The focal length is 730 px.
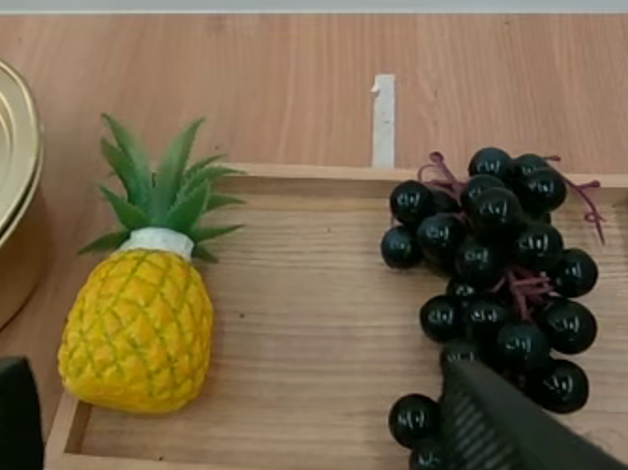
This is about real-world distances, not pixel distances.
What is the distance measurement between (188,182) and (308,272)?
2.86 inches

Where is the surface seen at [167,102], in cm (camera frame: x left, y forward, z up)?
(8.8, 43.5, 8.1)

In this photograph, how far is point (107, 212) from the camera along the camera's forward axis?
392mm

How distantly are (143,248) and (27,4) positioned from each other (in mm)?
270

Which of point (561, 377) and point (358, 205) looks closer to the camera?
point (561, 377)

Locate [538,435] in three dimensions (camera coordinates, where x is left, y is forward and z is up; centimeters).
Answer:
(-2.7, 8.8, -2.4)

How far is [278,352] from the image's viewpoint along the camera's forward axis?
0.33 m

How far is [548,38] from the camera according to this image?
0.45 metres

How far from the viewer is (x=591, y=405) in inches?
12.10

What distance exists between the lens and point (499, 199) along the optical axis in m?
0.29

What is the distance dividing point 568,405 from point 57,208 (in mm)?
275

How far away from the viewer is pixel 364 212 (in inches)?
14.52

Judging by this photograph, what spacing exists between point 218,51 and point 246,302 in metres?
0.19

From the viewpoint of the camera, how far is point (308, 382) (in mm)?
321

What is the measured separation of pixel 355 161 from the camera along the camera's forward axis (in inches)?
15.71

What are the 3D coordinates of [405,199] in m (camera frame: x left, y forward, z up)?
(-0.041, 0.326, 0.016)

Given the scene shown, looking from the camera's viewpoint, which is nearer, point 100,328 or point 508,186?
point 100,328

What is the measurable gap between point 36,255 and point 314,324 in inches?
5.48

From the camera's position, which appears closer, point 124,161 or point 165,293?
point 165,293

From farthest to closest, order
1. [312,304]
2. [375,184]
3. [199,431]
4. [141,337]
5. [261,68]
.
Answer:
[261,68] > [375,184] > [312,304] > [199,431] > [141,337]

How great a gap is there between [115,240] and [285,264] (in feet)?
0.27

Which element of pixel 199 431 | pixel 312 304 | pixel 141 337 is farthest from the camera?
pixel 312 304

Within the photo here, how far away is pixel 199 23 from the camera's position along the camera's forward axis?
0.47 m
